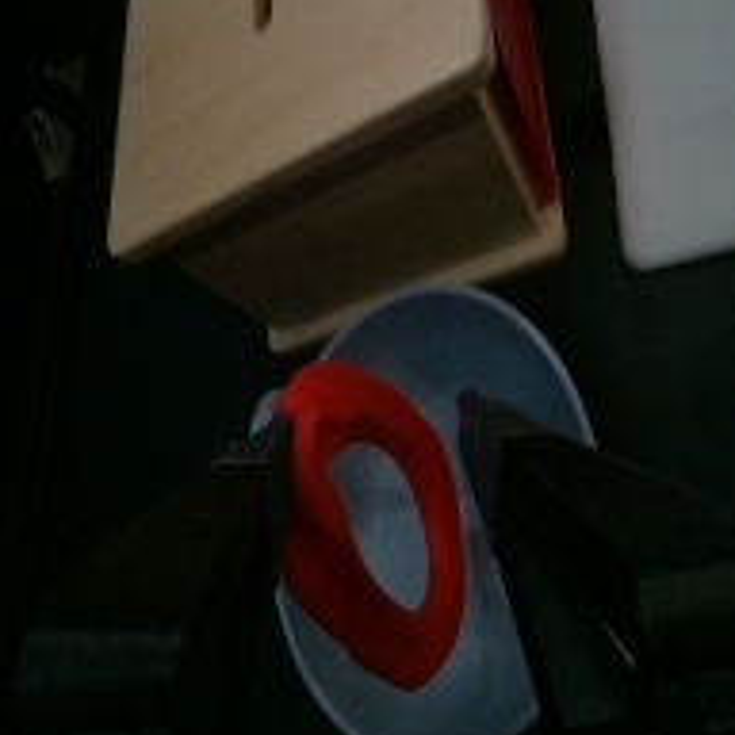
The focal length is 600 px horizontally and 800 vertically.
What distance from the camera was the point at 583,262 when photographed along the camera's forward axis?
0.815 feet

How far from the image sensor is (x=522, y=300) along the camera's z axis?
0.259m

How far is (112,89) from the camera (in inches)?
17.96

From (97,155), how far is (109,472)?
191mm

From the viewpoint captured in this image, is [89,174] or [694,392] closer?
[694,392]

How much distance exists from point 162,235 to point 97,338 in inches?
8.30

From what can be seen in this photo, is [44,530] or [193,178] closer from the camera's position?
[193,178]

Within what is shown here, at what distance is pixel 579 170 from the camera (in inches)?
10.10

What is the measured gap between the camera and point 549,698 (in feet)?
0.346

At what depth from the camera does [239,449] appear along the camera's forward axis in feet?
0.403

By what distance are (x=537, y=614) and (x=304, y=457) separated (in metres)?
0.053

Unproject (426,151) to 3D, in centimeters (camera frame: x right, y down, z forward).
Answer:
(2.0, -5.5, 20.1)

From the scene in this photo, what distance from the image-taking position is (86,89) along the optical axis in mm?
457

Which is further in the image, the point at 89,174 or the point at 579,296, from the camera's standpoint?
the point at 89,174

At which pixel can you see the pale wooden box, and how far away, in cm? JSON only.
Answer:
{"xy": [296, 74], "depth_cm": 19.8}

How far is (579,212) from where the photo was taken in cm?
25.3

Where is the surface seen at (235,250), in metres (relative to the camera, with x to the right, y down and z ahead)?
(-0.054, -0.036, 0.243)

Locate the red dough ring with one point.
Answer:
(334,419)

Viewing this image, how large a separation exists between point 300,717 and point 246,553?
7.86 inches

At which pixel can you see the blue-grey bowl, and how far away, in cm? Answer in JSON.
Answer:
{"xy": [449, 350], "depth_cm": 24.1}
